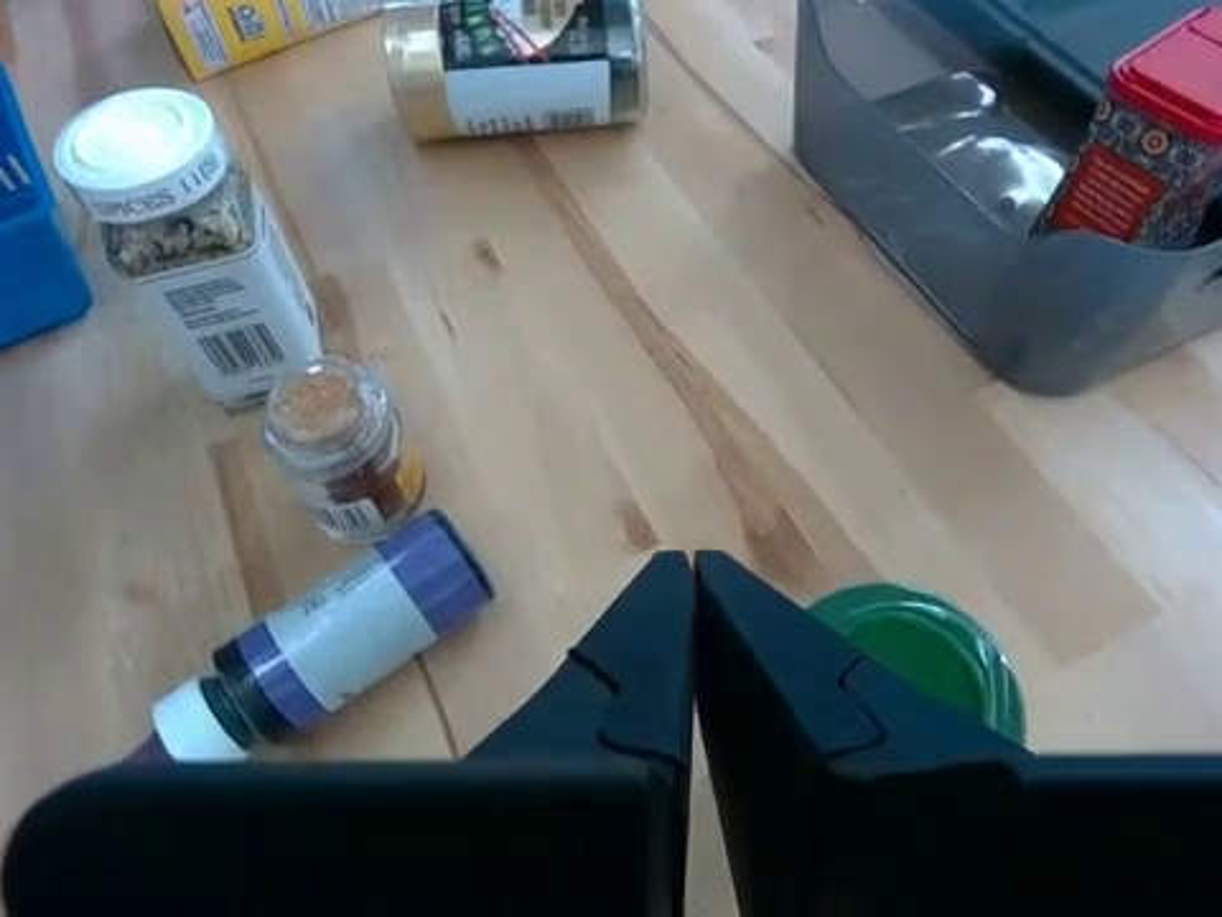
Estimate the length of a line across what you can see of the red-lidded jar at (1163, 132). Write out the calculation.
Real size ~ 4.9 cm
Edge pixels: (1109, 90), (1221, 177)
Apparent size = sqrt((1221 - 1109)**2 + (177 - 90)**2) = 142 px
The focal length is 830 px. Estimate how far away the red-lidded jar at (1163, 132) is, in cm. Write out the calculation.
Depth = focal length * real size / apparent size = 830 * 4.9 / 142 = 28.6 cm
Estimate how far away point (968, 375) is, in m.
0.314
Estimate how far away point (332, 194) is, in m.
0.377
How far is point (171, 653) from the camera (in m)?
0.264
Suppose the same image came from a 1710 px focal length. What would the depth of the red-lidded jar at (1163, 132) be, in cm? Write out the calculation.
Depth = focal length * real size / apparent size = 1710 * 4.9 / 142 = 59.0 cm
